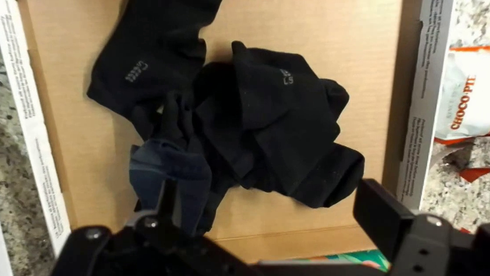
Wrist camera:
1. How far from the camera would you say the smaller-looking sock at x=329, y=182 is? (in cm)
34.7 centimetres
2. Report the longest visible dimension of the smaller-looking sock at x=329, y=182. (in cm)
7.8 centimetres
3. How about the smaller-looking sock at x=329, y=182, does it exceed 3 centimetres across? Return a boolean.
True
